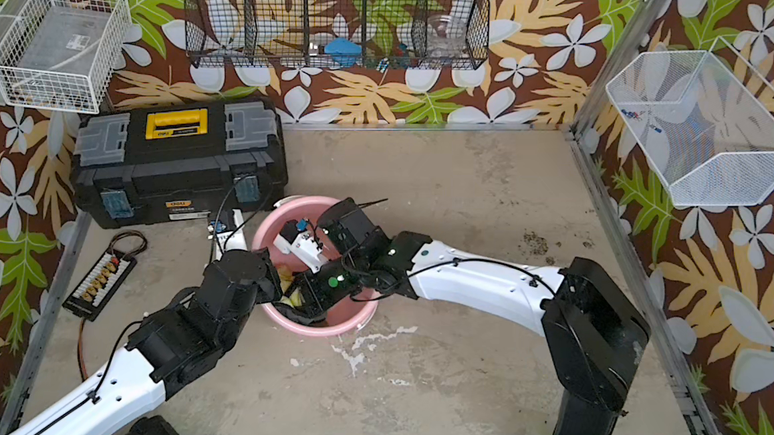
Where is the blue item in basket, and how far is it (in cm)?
(343, 51), 96.2 cm
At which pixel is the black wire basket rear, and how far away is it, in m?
(308, 12), 0.989 m
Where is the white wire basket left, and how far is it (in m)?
(57, 44), 0.870 m
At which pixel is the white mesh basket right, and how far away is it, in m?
(716, 133), 0.829 m
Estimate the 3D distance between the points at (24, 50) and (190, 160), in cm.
33.8
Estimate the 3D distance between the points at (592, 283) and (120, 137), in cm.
84.0
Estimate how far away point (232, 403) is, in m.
0.83
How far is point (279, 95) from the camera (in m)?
1.20
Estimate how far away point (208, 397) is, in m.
0.83
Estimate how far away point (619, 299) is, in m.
0.50
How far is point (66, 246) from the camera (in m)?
1.07
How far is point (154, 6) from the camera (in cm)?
101.1
